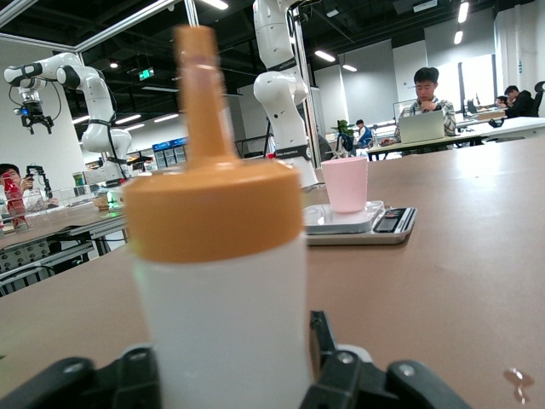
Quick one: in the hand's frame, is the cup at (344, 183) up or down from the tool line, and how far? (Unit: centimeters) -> Up: 5.4 cm
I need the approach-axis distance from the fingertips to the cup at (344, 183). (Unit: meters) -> 0.357 m
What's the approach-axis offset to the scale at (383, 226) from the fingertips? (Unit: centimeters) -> 32.1 cm
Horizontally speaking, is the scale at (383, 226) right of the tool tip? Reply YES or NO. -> YES
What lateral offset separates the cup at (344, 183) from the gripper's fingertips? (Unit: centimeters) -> Right: 12.2 cm
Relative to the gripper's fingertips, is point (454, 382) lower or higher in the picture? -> Lower
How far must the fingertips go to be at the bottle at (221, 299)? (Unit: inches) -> 3.0 in
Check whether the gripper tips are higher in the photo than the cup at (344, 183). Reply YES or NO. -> NO
